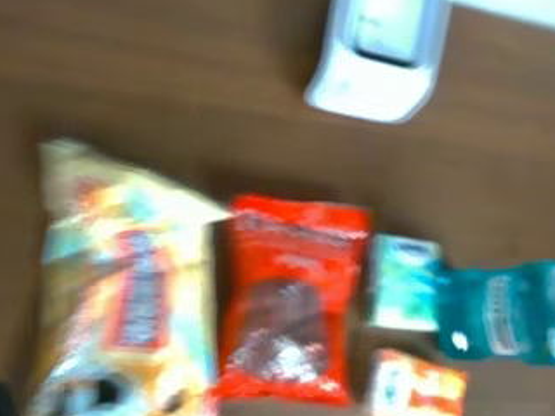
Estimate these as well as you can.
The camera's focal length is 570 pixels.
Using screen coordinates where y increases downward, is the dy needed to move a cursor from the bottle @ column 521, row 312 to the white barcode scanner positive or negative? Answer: Negative.
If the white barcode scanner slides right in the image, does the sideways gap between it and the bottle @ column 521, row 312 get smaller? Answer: Yes.
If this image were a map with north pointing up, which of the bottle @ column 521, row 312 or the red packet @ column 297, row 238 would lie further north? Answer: The red packet.
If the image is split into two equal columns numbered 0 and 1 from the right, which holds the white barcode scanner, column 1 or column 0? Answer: Column 0.
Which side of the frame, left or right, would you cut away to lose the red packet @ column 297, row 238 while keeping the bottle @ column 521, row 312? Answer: Left.
